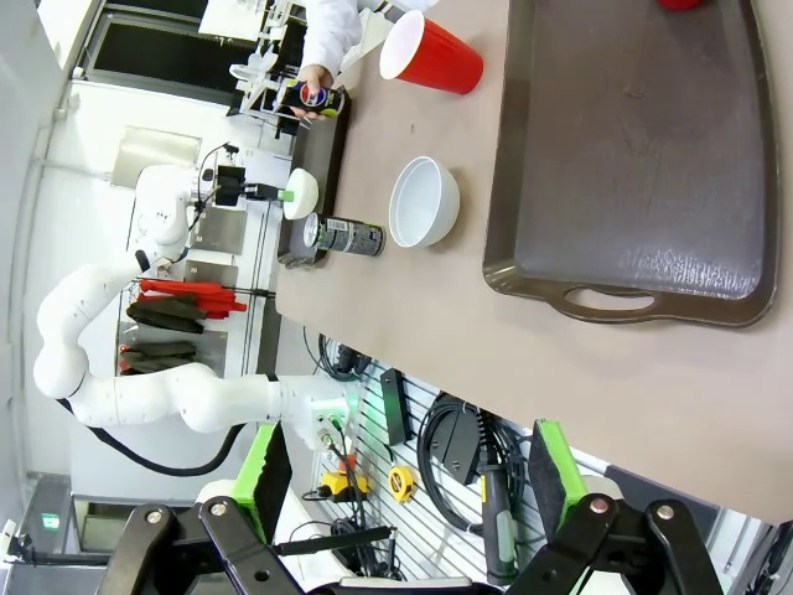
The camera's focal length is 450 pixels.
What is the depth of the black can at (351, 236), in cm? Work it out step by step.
Actual size ~ 12.2 cm
Edges: (304, 229), (383, 242)
Size in pixels = sqrt((383 - 304)**2 + (242 - 229)**2) = 80 px
Distance = focal length * actual size / size in pixels = 450 * 12.2 / 80 = 68.6 cm
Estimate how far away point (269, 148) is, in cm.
370.8
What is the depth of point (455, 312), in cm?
52.1
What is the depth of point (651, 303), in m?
0.310
